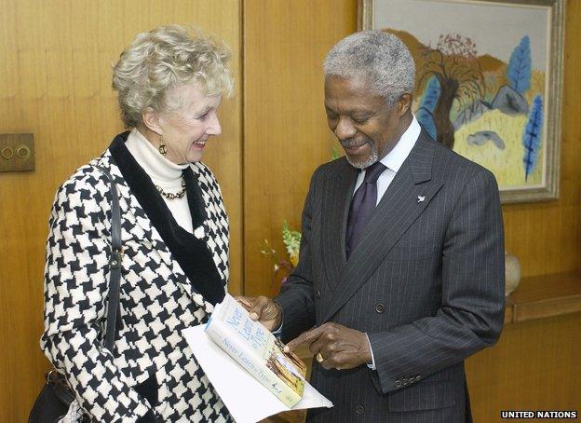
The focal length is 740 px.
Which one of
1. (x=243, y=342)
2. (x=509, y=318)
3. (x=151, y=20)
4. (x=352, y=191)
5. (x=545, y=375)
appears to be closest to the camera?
(x=243, y=342)

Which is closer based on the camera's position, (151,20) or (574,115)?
(151,20)

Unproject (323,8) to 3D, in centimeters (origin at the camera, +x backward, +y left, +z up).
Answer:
(-316, -14, 86)

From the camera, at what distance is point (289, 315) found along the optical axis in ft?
7.25

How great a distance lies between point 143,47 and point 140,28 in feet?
2.64

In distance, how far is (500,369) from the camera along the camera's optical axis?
13.2ft

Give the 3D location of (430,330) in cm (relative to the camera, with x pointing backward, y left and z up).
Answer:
(-189, -36, -30)

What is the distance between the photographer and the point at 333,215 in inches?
83.7

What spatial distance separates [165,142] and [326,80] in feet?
1.58

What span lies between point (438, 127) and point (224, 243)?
163 centimetres

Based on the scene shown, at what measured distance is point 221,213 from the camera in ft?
7.46

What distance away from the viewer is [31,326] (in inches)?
106

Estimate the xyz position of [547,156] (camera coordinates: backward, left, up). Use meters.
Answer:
(-3.84, -1.33, 0.29)

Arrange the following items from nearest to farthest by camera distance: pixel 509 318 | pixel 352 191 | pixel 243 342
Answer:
pixel 243 342 < pixel 352 191 < pixel 509 318

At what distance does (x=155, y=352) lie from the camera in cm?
196

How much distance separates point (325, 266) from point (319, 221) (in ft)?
0.51

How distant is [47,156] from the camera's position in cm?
265

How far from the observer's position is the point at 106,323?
1877mm

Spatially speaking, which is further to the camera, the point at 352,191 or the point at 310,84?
the point at 310,84

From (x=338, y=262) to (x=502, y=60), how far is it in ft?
6.65

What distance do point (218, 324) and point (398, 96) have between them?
0.75 m

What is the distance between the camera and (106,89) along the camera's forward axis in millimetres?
2725

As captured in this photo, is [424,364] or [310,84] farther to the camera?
[310,84]
